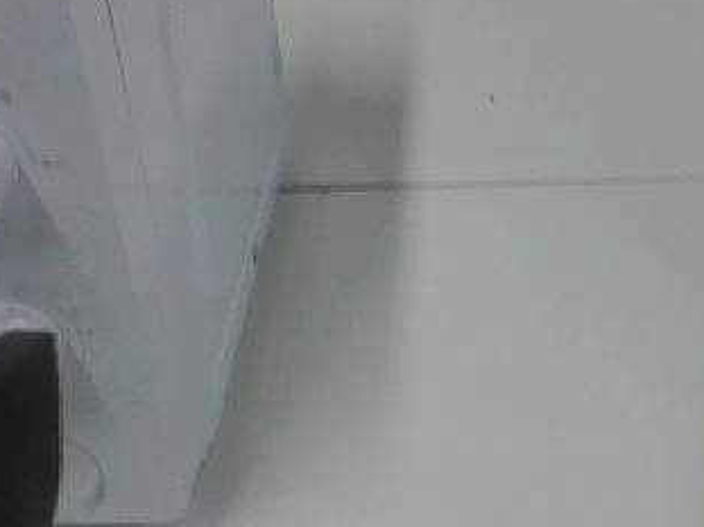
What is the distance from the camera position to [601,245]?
23.36 inches

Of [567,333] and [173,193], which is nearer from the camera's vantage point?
[173,193]

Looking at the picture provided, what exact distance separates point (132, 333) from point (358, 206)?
0.836ft

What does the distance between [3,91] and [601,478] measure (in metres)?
0.281

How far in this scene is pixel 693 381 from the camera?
51.2 cm

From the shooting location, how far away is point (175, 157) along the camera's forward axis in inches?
17.10

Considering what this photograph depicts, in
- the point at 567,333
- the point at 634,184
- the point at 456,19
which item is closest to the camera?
the point at 567,333

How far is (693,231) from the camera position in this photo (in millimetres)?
594

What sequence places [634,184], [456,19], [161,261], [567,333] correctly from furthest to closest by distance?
1. [456,19]
2. [634,184]
3. [567,333]
4. [161,261]

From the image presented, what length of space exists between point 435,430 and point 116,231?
18.8cm

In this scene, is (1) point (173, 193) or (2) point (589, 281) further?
(2) point (589, 281)

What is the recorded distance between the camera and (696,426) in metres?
0.491

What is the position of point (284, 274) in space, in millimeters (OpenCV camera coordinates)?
(-35, 6, 598)

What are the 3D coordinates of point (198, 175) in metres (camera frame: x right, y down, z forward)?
(-0.063, -0.036, 0.467)

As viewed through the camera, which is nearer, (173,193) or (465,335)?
(173,193)

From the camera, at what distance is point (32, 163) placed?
36.3 cm

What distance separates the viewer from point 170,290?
0.430 metres

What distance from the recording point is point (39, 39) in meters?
0.335

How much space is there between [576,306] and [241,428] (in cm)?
17.2

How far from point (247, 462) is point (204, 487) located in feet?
0.068

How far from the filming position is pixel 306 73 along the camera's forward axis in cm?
76.6

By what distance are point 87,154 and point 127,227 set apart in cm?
3.4

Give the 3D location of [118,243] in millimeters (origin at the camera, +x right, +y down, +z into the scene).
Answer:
(-77, -7, 381)
